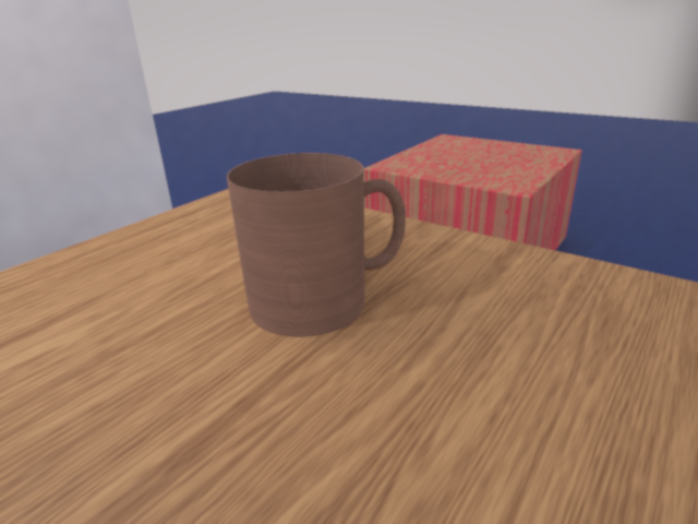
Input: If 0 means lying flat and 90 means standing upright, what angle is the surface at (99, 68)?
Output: 90 deg
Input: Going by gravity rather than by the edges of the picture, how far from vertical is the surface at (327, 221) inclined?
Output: 0 deg
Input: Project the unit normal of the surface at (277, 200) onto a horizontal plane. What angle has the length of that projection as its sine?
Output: 90 deg
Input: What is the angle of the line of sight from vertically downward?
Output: 63 deg
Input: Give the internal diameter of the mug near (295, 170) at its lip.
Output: 0.092 metres
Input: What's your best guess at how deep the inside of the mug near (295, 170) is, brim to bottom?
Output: 0.107 metres
